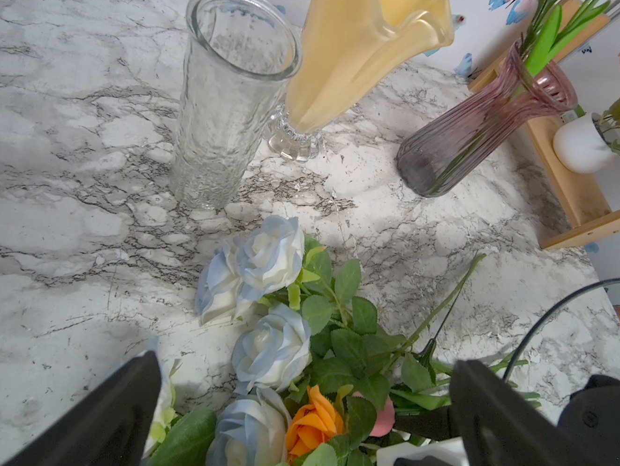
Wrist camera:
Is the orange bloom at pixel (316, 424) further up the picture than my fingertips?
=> No.
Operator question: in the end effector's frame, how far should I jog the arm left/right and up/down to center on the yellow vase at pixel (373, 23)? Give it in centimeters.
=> In the gripper's own frame, pointing the fingers straight at the yellow vase at pixel (373, 23) calls for a shift of 5.1 cm to the right and 8.8 cm up.
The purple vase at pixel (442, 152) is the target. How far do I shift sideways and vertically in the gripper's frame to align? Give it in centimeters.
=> The alignment correction needed for the purple vase at pixel (442, 152) in the gripper's own frame is 18.7 cm to the right and 5.8 cm down.
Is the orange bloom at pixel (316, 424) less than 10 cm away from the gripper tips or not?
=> no
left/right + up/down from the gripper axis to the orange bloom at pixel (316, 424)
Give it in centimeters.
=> Move 0.9 cm to the right and 14.4 cm down.
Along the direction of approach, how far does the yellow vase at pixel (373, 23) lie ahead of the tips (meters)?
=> I'd say 0.200 m.
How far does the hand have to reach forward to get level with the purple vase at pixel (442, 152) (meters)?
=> The purple vase at pixel (442, 152): 0.343 m.
